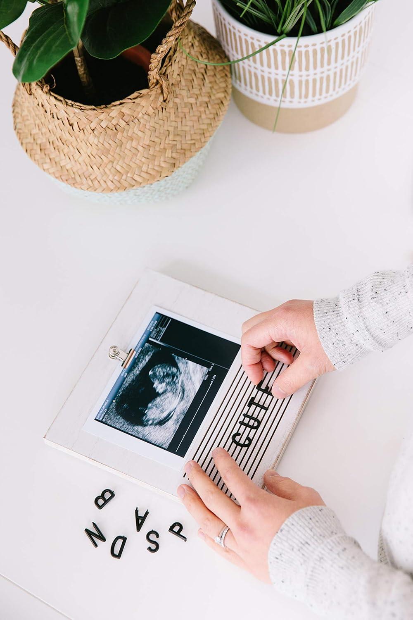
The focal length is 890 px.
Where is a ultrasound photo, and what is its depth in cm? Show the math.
Location: (168, 384)
Edges: (132, 435), (206, 332)
Apparent size = √((206 - 132)² + (435 - 332)²) = 127 px
Physical size ≈ 9.3 cm
Distance from the camera = focal length · physical size / apparent size = 890 · 9.3 / 127 = 65.2 cm
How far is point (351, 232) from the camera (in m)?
0.696
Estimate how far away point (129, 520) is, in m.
0.625
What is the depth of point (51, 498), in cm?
63.7
